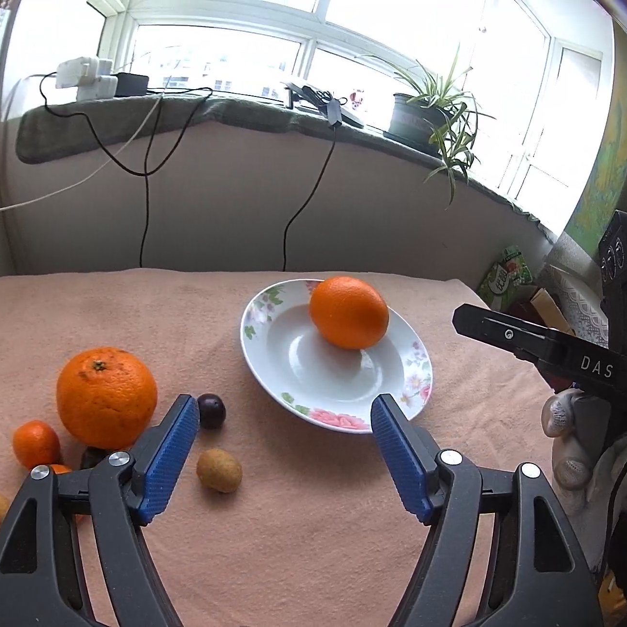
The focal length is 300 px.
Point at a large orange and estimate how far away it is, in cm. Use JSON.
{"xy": [349, 312], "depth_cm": 25.1}
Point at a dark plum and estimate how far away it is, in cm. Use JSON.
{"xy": [211, 410], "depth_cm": 19.6}
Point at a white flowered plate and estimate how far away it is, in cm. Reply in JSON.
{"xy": [277, 367], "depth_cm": 24.2}
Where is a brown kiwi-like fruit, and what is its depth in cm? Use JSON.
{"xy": [219, 470], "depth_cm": 15.9}
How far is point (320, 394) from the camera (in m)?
0.240
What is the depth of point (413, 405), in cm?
22.0
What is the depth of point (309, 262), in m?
0.545
